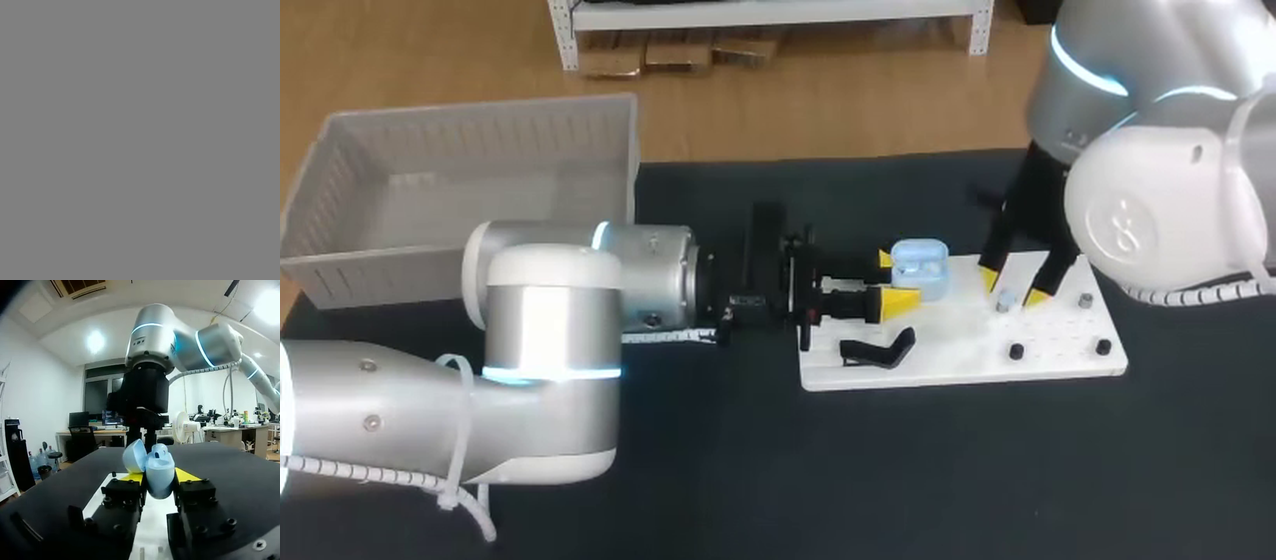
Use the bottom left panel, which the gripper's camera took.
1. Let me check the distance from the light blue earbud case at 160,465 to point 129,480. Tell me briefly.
I'd say 29mm.
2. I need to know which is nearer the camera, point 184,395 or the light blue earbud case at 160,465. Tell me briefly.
Looks like the light blue earbud case at 160,465.
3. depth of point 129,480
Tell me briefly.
Looks like 90mm.
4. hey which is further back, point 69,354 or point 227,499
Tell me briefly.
Point 69,354 is more distant.
